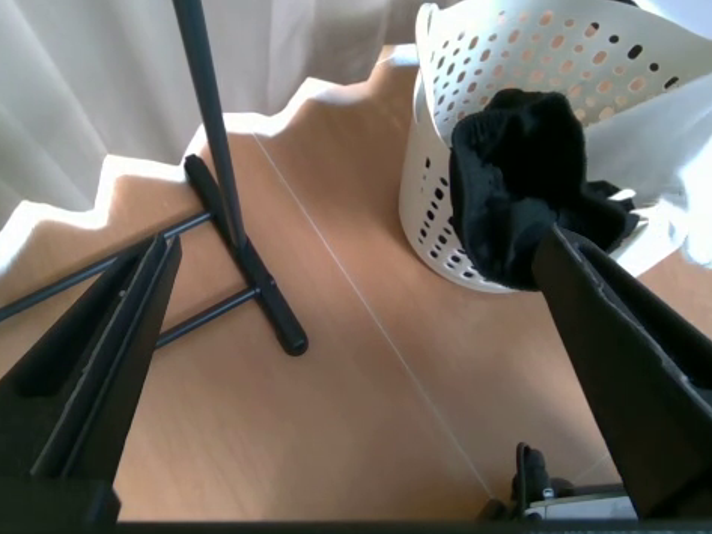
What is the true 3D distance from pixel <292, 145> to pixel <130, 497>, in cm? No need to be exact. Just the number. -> 65
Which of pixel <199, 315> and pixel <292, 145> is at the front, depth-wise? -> pixel <199, 315>
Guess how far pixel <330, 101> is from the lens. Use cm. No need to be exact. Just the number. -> 100
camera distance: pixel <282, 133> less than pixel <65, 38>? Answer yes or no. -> no
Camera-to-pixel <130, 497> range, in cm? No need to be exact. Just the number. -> 67
